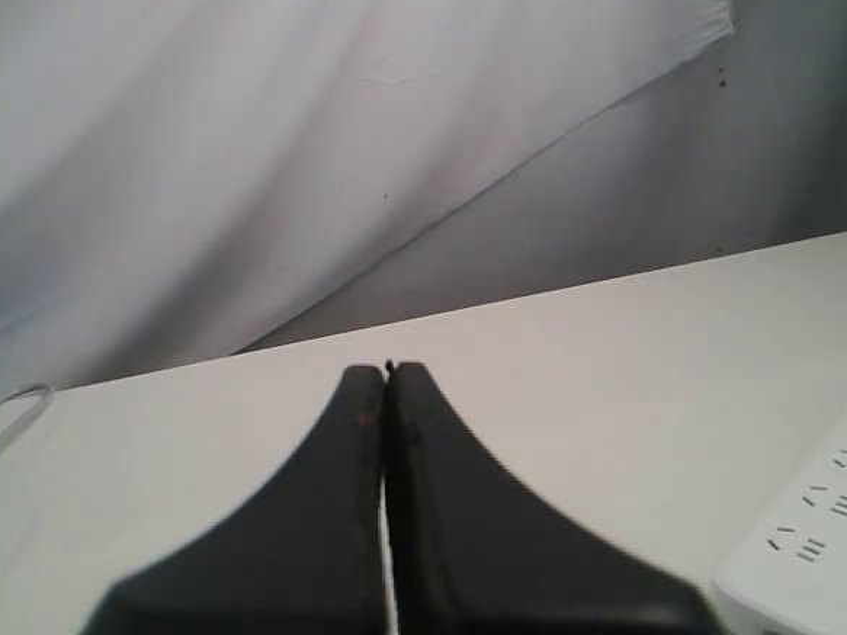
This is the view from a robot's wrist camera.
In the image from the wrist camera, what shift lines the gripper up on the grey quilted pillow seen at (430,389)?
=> No grey quilted pillow in view, so I can't say.
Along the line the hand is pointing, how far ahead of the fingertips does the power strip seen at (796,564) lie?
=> About 170 millimetres, forward only.
